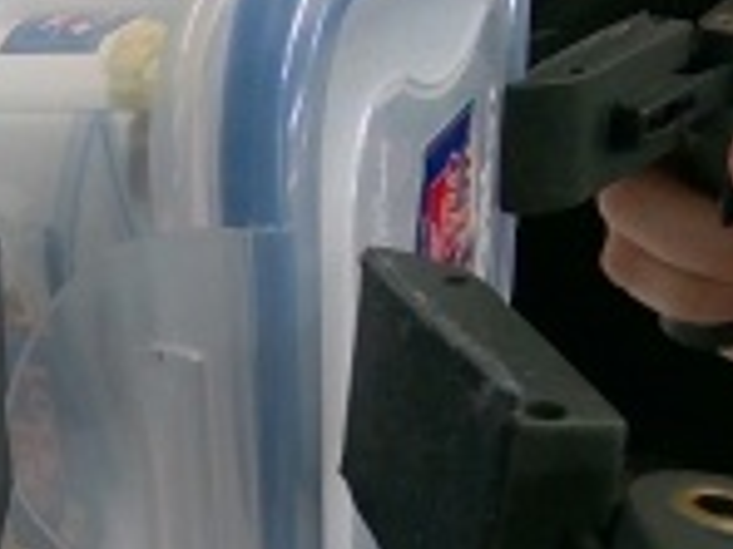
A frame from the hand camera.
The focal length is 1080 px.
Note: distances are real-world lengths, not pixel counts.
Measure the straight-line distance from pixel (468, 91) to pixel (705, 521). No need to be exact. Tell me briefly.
About 0.11 m, straight-line.
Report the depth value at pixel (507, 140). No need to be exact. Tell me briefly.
It's roughly 0.19 m from the lens.
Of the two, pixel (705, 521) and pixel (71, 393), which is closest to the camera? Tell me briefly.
That's pixel (705, 521).
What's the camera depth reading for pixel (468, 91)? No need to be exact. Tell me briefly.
I'd say 0.18 m.
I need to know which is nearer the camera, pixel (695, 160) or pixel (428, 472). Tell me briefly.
Pixel (428, 472) sits closer.
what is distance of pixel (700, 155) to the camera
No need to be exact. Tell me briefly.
It's roughly 0.27 m from the lens.
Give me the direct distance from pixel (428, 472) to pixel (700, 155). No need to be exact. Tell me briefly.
I get 0.20 m.
